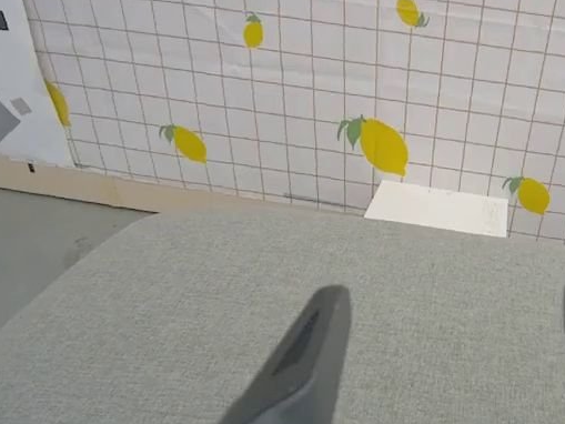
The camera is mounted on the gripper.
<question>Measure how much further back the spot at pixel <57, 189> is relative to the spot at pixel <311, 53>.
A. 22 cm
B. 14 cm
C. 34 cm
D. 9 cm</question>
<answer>C</answer>
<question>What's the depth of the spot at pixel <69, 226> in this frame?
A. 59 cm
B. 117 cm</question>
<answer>B</answer>
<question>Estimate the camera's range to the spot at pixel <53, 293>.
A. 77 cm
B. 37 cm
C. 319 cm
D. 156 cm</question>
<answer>B</answer>
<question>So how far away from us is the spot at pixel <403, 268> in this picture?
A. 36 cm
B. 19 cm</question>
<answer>A</answer>
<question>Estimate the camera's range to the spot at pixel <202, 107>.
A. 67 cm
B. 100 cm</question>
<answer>B</answer>
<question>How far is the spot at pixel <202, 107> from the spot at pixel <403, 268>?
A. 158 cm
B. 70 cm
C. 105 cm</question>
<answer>B</answer>
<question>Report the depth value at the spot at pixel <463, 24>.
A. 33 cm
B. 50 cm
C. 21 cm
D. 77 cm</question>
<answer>D</answer>
